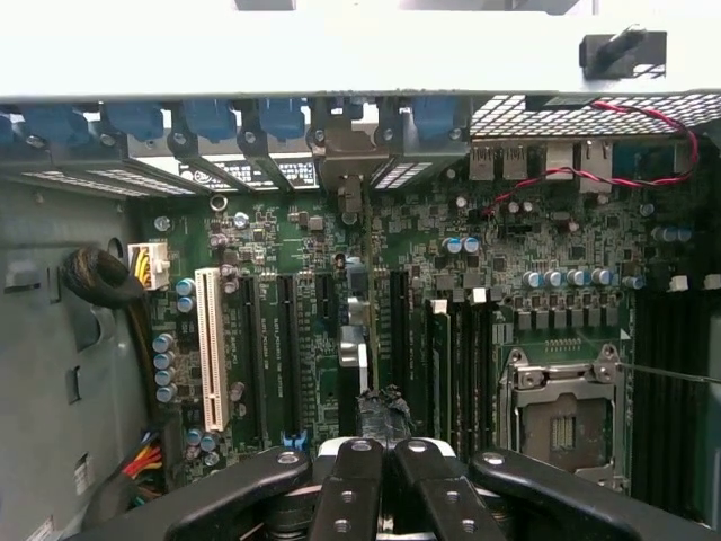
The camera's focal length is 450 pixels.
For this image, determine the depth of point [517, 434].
10.0 in.
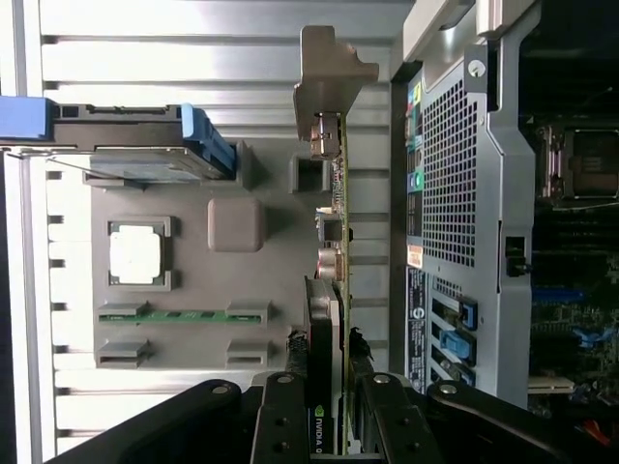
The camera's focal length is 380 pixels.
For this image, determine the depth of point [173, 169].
10.0 in.
